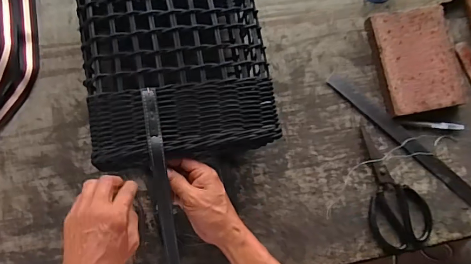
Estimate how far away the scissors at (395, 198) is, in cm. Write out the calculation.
Edges: (365, 128), (377, 245)
True size across the line of sight: about 19.7 cm
Size in the image = sqrt((377 - 365)^2 + (245 - 128)^2) = 118 px
Focal length: about 380 px
Distance = focal length * true size / size in the image = 380 * 19.7 / 118 = 63.4 cm
